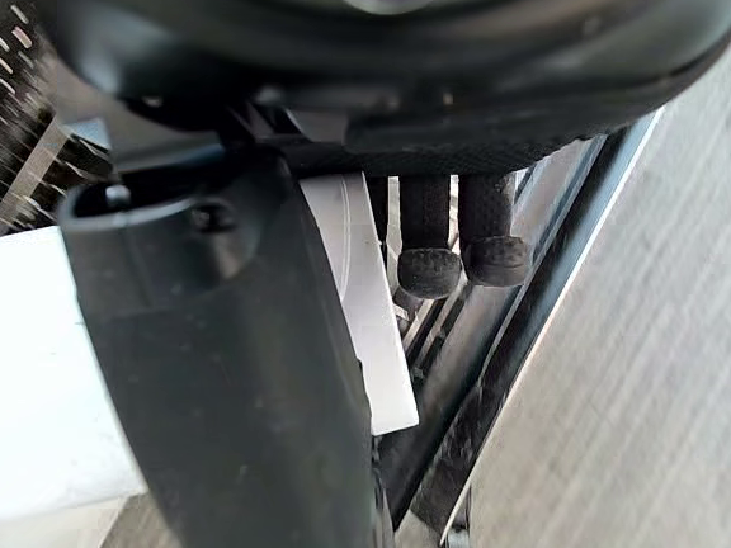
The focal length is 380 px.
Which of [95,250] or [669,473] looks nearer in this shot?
[95,250]

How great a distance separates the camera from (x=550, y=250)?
17.8 cm

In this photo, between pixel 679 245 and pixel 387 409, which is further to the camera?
pixel 679 245

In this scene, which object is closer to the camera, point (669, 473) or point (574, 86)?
point (574, 86)

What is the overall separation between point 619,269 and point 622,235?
0.243 ft

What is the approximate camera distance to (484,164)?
0.291ft

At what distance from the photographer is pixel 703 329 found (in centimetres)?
75.3

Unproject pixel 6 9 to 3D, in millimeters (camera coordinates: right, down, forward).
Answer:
(-237, -175, 265)

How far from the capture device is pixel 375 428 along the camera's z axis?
91 millimetres

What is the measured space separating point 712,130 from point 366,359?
109.2cm

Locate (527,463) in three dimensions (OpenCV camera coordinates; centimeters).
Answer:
(33.1, 38.9, 75.4)

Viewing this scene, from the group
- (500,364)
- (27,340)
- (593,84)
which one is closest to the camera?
(593,84)

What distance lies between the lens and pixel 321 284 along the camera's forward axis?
0.206 feet

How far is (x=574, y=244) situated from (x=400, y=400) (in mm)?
131

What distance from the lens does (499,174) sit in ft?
0.34

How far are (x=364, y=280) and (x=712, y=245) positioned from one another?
3.293 feet

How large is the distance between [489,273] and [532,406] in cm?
77.1

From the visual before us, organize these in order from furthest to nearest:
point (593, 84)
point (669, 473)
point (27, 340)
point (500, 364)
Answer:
point (669, 473)
point (500, 364)
point (27, 340)
point (593, 84)

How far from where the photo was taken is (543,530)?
2.417 feet

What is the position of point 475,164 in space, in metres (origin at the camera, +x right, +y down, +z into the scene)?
(0.026, -0.026, 0.090)

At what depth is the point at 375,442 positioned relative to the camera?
0.08m

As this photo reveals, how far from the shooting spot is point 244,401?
0.05 m

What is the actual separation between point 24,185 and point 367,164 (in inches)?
14.50
